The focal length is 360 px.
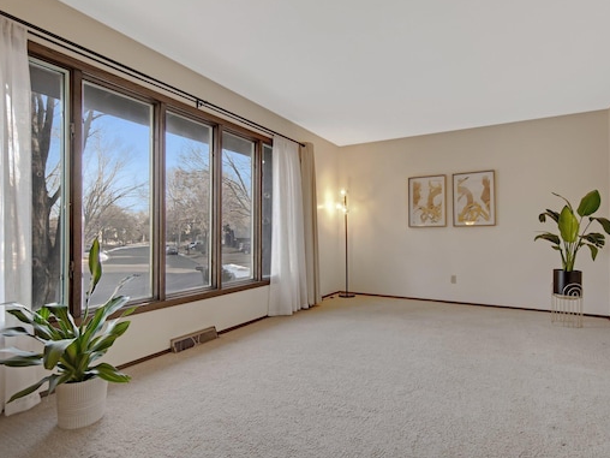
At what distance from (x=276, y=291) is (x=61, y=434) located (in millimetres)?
2800

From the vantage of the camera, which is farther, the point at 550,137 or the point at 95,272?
the point at 550,137

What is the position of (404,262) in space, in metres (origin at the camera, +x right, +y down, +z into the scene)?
(1.60, 0.54, 5.70)

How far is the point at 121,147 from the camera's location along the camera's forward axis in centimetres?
308

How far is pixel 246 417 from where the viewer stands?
7.02 ft

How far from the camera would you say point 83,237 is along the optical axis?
9.11 ft

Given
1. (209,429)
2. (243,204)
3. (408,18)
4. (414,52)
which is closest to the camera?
(209,429)

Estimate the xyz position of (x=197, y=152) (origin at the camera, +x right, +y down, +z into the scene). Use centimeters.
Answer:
(-110, -80, 379)

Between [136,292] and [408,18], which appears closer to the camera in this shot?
[408,18]

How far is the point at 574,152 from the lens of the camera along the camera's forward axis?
4445mm

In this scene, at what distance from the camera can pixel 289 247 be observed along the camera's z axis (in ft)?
15.8

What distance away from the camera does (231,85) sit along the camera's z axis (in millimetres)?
3888

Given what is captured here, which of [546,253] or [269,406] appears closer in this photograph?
[269,406]

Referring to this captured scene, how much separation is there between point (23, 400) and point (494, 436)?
270 centimetres

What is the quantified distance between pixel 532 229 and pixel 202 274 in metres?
4.28

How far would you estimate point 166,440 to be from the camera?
1.94 m

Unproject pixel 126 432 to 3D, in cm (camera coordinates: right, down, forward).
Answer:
(-95, 109, 202)

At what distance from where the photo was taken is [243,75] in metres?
3.60

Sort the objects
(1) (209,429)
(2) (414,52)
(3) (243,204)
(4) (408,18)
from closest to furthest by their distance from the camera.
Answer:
(1) (209,429) → (4) (408,18) → (2) (414,52) → (3) (243,204)

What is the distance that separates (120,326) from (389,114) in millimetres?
3840

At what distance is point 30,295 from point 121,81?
1.72 metres

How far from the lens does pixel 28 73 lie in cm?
232

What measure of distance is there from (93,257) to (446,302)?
15.2ft
